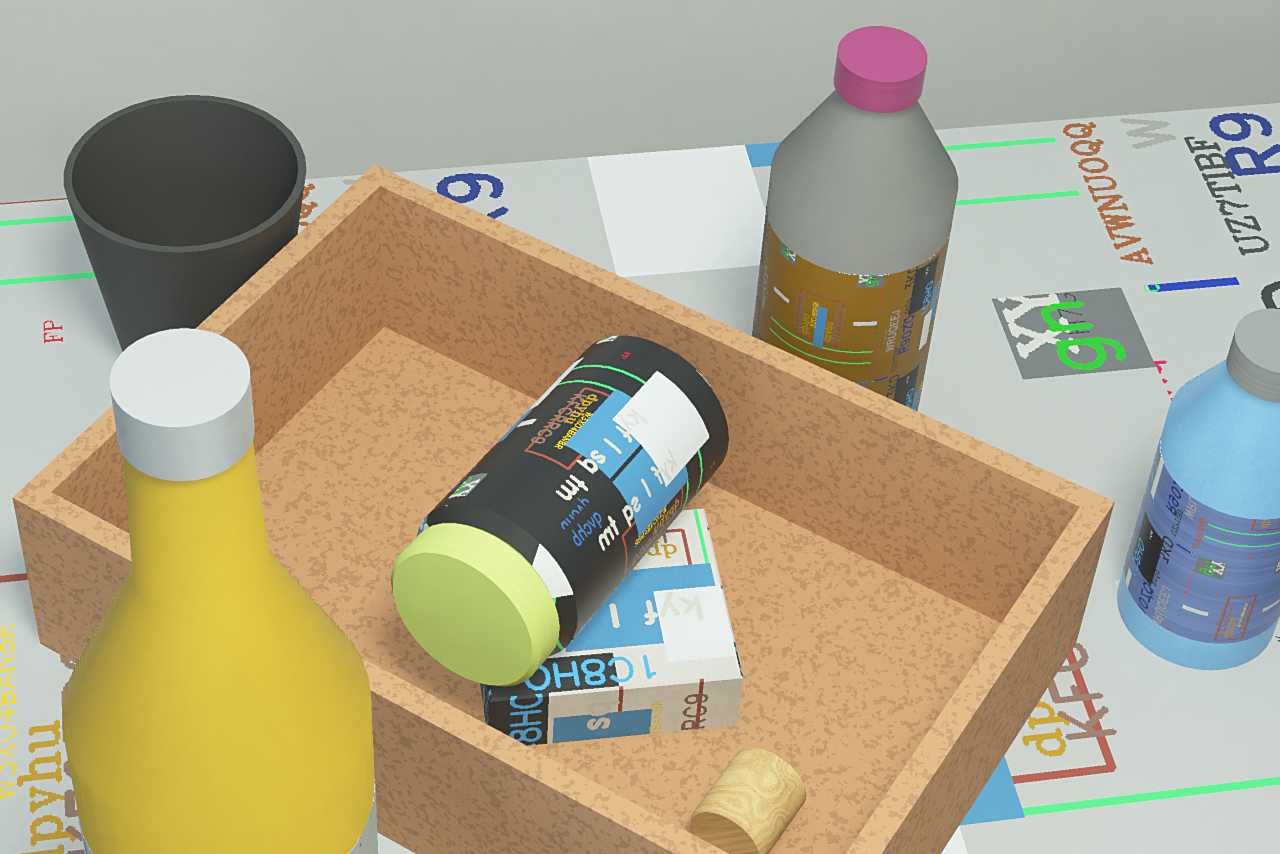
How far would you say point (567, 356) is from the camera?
3.100 ft

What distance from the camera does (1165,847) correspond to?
847 millimetres

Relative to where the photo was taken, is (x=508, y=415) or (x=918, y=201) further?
(x=508, y=415)

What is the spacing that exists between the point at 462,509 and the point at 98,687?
220mm

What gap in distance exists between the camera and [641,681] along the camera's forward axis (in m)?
0.846

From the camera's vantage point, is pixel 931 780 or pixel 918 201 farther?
pixel 918 201

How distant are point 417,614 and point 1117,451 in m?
0.294

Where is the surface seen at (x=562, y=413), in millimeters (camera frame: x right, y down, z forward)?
(-26, -4, 849)

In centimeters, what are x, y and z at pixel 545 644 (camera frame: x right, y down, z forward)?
(-3.0, 6.9, 81.1)

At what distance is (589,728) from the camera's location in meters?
0.857

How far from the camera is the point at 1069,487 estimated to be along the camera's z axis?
85.5 cm

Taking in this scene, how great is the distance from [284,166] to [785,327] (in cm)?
19.6

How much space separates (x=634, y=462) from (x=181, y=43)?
40.8 centimetres

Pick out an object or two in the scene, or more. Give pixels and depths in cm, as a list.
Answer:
- cylinder (749, 803): 81.5 cm

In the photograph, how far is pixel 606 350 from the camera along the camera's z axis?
87.7cm

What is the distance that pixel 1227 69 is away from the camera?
4.166ft

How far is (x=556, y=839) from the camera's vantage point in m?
0.778
